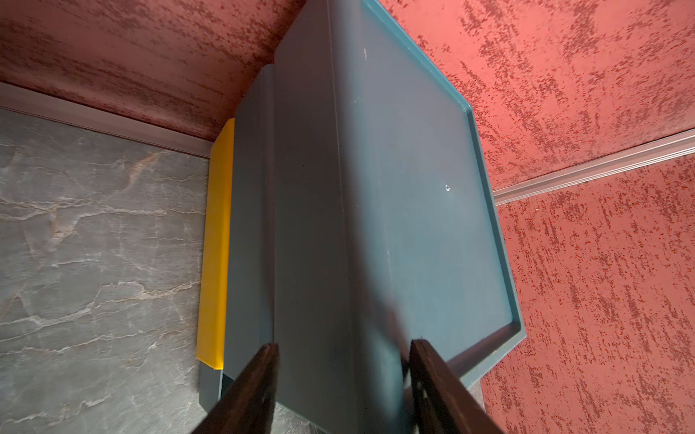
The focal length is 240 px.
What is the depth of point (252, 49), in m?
0.20
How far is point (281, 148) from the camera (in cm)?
14.5
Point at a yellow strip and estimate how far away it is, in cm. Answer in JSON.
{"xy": [215, 247], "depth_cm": 21.0}
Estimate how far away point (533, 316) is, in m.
0.60
